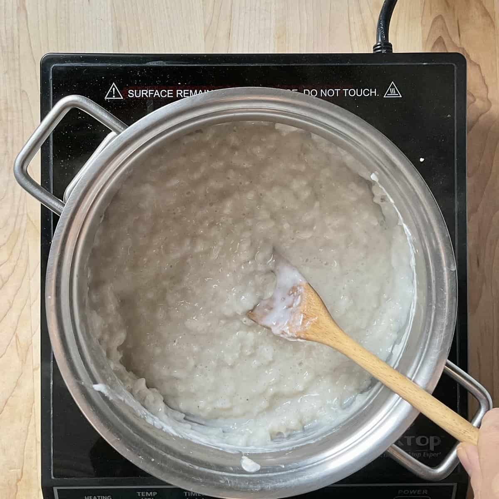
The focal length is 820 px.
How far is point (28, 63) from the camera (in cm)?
64.0
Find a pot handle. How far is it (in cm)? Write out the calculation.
Pixel: (47, 132)
Edge pixels: (24, 188), (90, 100)
Span in the image = sqrt((90 - 24)^2 + (188 - 100)^2) = 110 px
Real span: about 7.1 cm
Depth = focal length * real span / span in the image = 820 * 7.1 / 110 = 52.9 cm
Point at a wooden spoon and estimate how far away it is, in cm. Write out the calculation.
Pixel: (322, 329)
Edge pixels: (275, 292), (476, 440)
Span in the image = sqrt((476 - 275)^2 + (440 - 292)^2) = 250 px
Real span: about 17.2 cm
Depth = focal length * real span / span in the image = 820 * 17.2 / 250 = 56.4 cm
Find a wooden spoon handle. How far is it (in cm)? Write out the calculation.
Pixel: (402, 386)
Edge pixels: (322, 335), (477, 440)
Span in the image = sqrt((477 - 322)^2 + (440 - 335)^2) = 187 px
Real span: about 11.9 cm
Depth = focal length * real span / span in the image = 820 * 11.9 / 187 = 52.2 cm
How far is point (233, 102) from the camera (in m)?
0.524
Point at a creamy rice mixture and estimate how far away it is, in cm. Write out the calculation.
Pixel: (227, 269)
Edge pixels: (117, 374), (371, 182)
Span in the image = sqrt((371 - 117)^2 + (374 - 182)^2) = 318 px
Real span: about 23.1 cm
Depth = focal length * real span / span in the image = 820 * 23.1 / 318 = 59.6 cm
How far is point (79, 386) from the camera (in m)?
0.526
